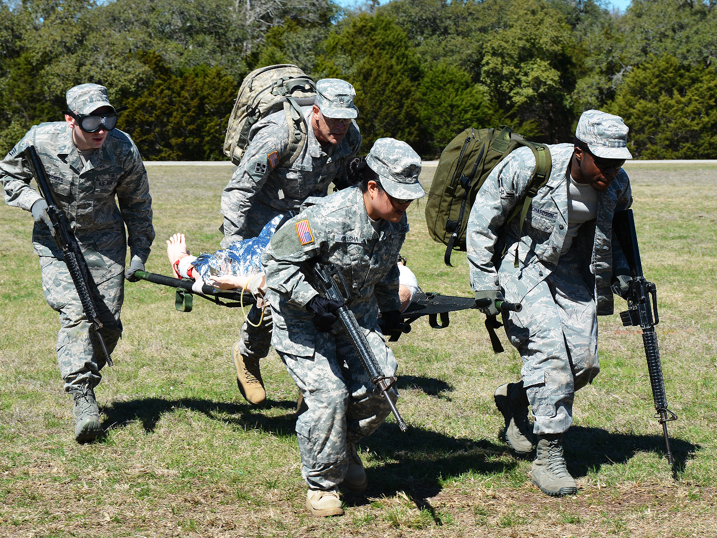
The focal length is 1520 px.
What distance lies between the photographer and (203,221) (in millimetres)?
32695

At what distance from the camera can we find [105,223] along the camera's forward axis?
11.2m

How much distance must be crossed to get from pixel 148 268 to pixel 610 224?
1487cm

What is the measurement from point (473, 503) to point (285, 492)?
1164 mm

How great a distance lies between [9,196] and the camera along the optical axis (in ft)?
35.2

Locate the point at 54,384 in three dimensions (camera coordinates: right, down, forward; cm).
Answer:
(-265, 101, 1332)

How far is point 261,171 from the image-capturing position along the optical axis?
1090cm

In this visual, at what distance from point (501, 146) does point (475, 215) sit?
68 cm

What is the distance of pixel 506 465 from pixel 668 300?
10117mm

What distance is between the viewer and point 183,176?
5279 cm

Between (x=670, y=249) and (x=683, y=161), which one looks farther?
(x=683, y=161)

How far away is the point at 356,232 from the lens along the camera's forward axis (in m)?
8.25

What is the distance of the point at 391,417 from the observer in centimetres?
1216

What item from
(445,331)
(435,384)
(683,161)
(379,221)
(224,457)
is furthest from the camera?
(683,161)

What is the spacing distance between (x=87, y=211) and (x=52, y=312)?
7.88m

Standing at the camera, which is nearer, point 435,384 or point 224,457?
point 224,457

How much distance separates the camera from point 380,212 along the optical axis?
8.13m

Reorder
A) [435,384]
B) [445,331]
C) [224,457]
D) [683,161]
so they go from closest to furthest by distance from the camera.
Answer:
[224,457] → [435,384] → [445,331] → [683,161]

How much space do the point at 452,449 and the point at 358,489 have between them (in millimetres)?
1770

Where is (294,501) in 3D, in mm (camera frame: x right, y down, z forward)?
(-384, 1396, 9149)

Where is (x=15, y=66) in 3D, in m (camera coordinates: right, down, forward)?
(-17.61, -10.38, 78.29)

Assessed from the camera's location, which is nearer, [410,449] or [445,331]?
[410,449]

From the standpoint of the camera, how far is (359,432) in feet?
29.3
